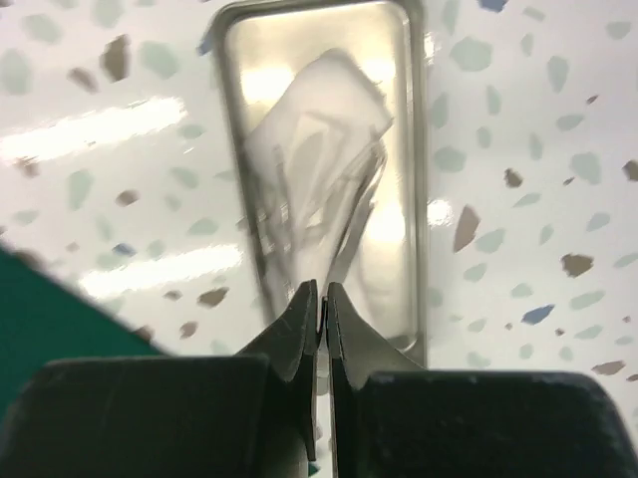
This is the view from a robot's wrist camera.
which farther the spot at x=25, y=32 or the spot at x=601, y=238: The spot at x=601, y=238.
estimated depth of the spot at x=590, y=55: 18.8 cm.
camera depth of the spot at x=623, y=91: 19.5 cm.
3D dist the spot at x=318, y=260 to the spot at x=590, y=55: 17.0 cm.
measured distance the spot at x=191, y=347 to the spot at x=601, y=238: 25.7 cm.
